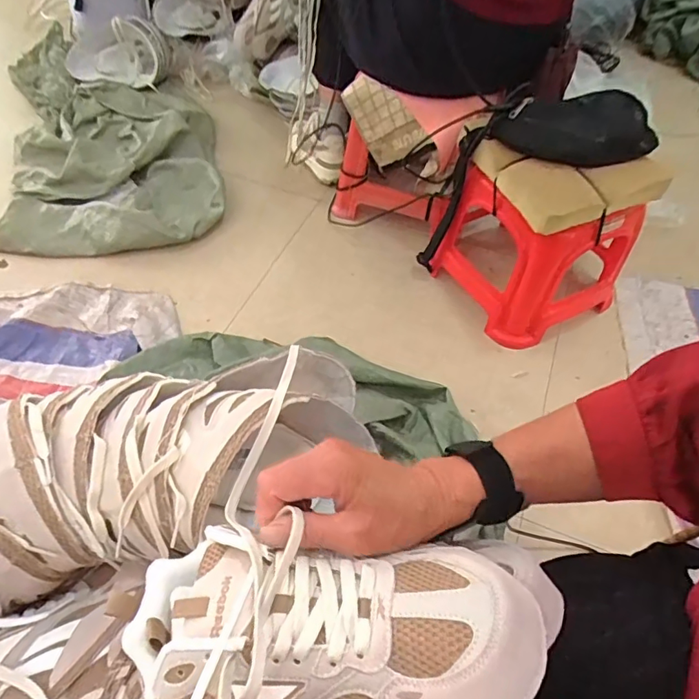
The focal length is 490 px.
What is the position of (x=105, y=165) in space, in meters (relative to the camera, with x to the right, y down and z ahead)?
(-0.592, -0.443, 1.225)

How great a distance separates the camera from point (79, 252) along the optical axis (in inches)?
42.50

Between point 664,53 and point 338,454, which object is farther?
point 664,53

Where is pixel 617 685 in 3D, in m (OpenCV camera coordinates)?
(0.153, 0.192, 0.270)

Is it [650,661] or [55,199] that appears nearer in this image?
[650,661]

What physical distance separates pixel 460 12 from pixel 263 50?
79.2cm

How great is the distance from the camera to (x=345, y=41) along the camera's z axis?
110.8 cm

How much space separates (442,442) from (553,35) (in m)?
0.693

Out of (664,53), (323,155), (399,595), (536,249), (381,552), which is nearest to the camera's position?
(399,595)

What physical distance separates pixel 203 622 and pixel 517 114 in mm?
846

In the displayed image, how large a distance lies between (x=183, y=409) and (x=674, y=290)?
1.092m

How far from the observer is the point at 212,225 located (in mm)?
1170

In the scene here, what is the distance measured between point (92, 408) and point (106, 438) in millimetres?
29

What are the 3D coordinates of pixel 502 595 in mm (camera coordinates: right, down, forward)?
(81, 130, 251)

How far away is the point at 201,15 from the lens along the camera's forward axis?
1651 millimetres

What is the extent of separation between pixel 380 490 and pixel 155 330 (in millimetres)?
746

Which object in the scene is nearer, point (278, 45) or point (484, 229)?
point (484, 229)

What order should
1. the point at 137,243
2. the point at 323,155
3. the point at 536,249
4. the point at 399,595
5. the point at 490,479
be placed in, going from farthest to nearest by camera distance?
the point at 323,155, the point at 137,243, the point at 536,249, the point at 490,479, the point at 399,595

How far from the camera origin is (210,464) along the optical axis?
35.0 cm

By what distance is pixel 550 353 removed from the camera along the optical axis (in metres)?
0.968

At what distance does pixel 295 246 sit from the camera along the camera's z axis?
1.113 metres

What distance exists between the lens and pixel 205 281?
1.063m

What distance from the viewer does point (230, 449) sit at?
13.96 inches
